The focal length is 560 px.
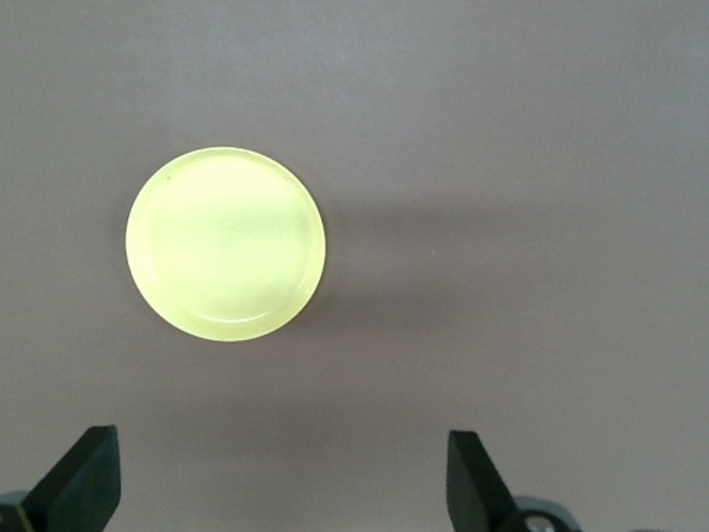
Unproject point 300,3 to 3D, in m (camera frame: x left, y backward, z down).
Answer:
(0.048, -0.482, -0.234)

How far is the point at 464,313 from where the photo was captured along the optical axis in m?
0.562

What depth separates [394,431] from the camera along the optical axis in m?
0.589

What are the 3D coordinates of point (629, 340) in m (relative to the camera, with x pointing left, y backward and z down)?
(-0.277, -0.580, 0.075)

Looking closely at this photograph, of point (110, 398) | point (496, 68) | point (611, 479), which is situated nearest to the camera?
point (496, 68)

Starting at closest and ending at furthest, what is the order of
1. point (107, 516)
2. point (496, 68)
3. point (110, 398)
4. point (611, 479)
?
point (107, 516), point (496, 68), point (110, 398), point (611, 479)

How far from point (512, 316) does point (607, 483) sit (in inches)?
8.66

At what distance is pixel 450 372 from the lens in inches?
22.70

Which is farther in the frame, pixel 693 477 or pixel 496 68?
pixel 693 477

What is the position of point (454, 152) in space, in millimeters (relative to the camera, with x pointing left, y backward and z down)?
(-93, -523, -107)

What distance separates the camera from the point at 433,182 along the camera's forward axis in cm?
52.9

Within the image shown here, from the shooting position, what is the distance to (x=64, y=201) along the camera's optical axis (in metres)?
0.510

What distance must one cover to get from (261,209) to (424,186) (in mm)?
155

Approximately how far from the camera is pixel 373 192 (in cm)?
52.8

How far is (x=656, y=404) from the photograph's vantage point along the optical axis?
0.598 meters

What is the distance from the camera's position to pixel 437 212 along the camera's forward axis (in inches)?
21.10

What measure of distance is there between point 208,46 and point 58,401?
1.259ft

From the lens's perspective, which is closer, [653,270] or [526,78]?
[526,78]

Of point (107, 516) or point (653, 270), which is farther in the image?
point (653, 270)

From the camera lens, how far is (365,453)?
593 mm

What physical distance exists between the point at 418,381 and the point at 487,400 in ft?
0.246

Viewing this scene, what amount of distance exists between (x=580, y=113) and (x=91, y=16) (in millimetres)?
454

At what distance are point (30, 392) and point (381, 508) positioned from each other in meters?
0.384
